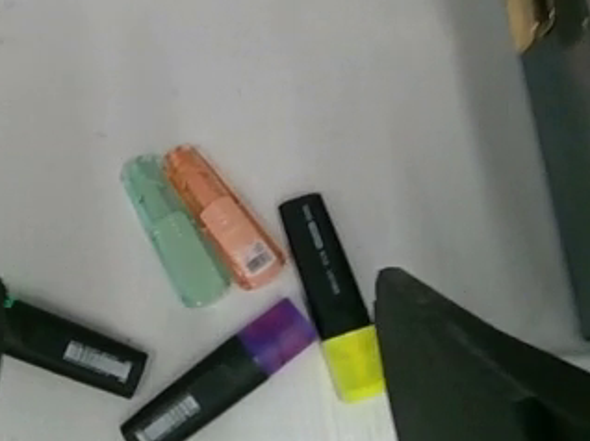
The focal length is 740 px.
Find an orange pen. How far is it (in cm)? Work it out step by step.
Position in the image: (245, 249)
Edge pixels: (179, 147), (268, 281)
Size in the image = √((268 − 179)² + (281 − 147)²) = 161 px
Real size ≈ 8.4 cm
Distance from the camera = focal length × real size ÷ size in the image = 740 × 8.4 ÷ 161 = 38.6 cm
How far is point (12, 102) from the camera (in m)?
0.404
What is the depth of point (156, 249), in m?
0.374
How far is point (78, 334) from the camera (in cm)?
36.0
